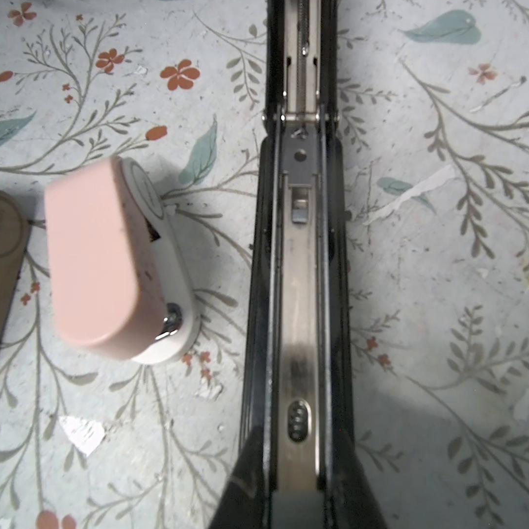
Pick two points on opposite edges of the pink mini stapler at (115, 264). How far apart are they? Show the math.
True span: about 4.1 cm
Endpoints: (50, 282), (178, 248)
Apparent span = sqrt((178 - 50)^2 + (282 - 248)^2) = 132 px
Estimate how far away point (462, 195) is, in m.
0.13
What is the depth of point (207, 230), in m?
0.13
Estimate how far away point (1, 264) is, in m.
0.12
